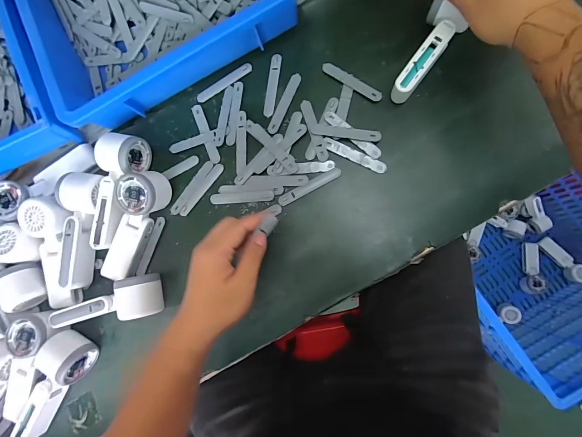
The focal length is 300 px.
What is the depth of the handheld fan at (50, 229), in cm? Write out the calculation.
Edges: (36, 197), (76, 303)
Actual span ≈ 16.9 cm
Apparent span = sqrt((76 - 36)^2 + (303 - 197)^2) = 113 px
Distance from the camera = focal length * actual span / apparent span = 300 * 16.9 / 113 = 44.9 cm
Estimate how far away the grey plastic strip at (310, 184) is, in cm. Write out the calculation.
Edges: (278, 203), (340, 169)
Actual span ≈ 9.9 cm
Apparent span = sqrt((340 - 278)^2 + (203 - 169)^2) = 71 px
Distance from the camera = focal length * actual span / apparent span = 300 * 9.9 / 71 = 41.8 cm
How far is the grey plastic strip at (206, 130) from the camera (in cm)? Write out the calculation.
Edges: (195, 104), (217, 163)
Actual span ≈ 9.5 cm
Apparent span = sqrt((217 - 195)^2 + (163 - 104)^2) = 63 px
Distance from the camera = focal length * actual span / apparent span = 300 * 9.5 / 63 = 45.2 cm
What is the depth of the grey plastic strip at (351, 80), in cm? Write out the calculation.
Edges: (322, 64), (381, 99)
Actual span ≈ 9.6 cm
Apparent span = sqrt((381 - 322)^2 + (99 - 64)^2) = 69 px
Distance from the camera = focal length * actual span / apparent span = 300 * 9.6 / 69 = 41.7 cm
